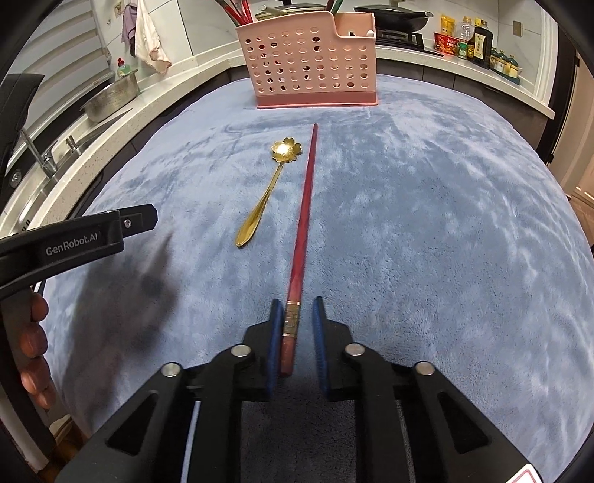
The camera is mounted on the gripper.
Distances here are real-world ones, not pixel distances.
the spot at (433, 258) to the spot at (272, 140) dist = 0.19 metres.
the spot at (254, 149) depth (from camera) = 0.22 metres.
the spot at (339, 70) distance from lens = 0.23 metres.
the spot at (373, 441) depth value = 0.04 metres.
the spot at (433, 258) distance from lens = 0.13 metres.
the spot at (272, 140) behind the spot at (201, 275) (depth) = 0.08 metres.
